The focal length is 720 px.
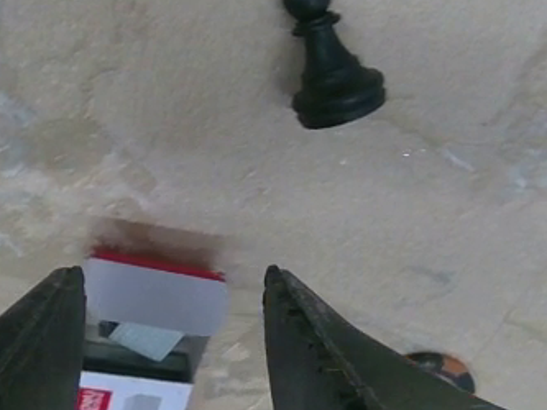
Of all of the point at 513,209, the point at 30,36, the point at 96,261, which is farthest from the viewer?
the point at 513,209

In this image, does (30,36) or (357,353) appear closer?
(357,353)

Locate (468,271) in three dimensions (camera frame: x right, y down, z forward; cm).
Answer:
(5.5, 1.9, 21.4)

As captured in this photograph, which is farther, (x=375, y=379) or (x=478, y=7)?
(x=478, y=7)

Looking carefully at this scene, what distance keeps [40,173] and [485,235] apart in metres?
0.123

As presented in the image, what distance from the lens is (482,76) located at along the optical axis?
0.182 meters

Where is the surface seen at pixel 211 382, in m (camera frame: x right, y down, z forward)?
(-0.020, 0.054, 0.218)

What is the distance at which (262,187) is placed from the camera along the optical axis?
0.185 m

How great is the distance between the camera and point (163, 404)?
0.650 ft

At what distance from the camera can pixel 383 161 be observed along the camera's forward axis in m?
0.189

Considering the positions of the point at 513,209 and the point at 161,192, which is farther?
the point at 513,209

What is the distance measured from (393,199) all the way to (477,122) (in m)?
0.029

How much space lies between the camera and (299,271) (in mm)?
202

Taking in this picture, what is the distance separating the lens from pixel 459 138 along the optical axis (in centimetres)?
19.0

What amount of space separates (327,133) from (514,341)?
0.101 meters

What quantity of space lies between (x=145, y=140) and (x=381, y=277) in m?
0.081

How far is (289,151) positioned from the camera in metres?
0.181

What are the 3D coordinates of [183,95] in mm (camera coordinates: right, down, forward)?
(-22, -26, 168)

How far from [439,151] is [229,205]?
0.183ft

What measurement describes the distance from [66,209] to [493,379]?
0.149 meters

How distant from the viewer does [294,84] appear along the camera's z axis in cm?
17.2

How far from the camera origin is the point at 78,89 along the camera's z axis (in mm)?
161

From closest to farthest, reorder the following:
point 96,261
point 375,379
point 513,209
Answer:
point 375,379 < point 96,261 < point 513,209
